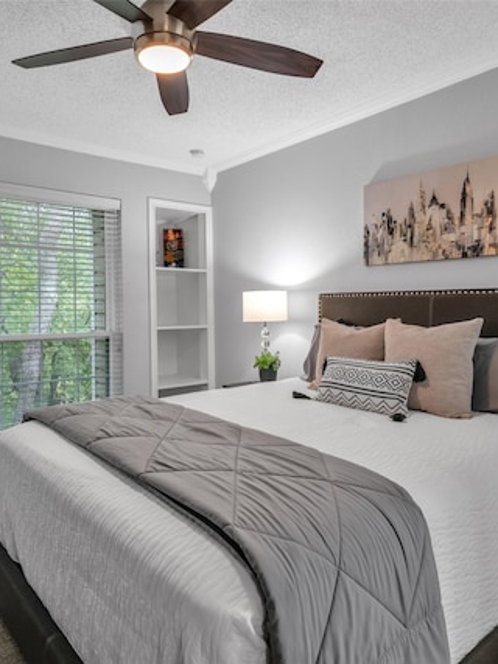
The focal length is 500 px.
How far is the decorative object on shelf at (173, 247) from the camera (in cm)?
471.5
